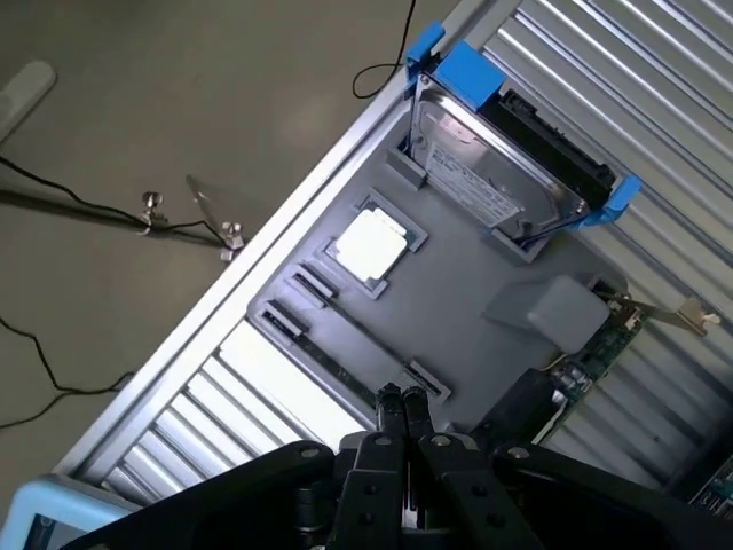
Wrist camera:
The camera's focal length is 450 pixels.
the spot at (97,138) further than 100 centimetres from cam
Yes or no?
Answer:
Yes
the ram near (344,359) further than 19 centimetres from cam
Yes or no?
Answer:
Yes
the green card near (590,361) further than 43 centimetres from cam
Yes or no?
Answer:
No
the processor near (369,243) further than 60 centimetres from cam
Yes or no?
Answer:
No
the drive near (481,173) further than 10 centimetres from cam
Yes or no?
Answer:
Yes
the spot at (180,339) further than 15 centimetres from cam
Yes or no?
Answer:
Yes
